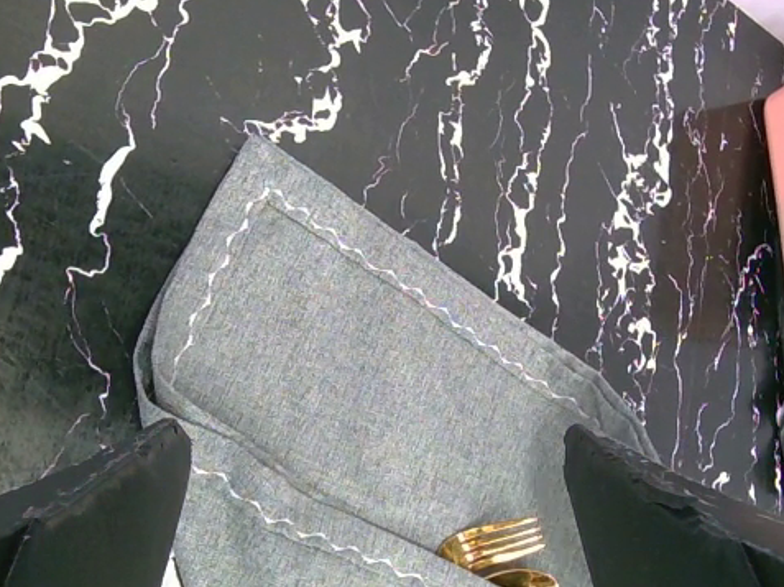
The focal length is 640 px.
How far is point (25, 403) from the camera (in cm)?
29.1
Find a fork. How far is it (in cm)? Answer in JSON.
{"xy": [479, 548], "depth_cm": 39.7}
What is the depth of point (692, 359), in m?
0.51
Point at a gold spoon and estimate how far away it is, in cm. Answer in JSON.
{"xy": [530, 584], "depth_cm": 40.0}
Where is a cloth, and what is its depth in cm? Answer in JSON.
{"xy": [370, 411], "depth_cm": 37.2}
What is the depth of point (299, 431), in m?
0.35
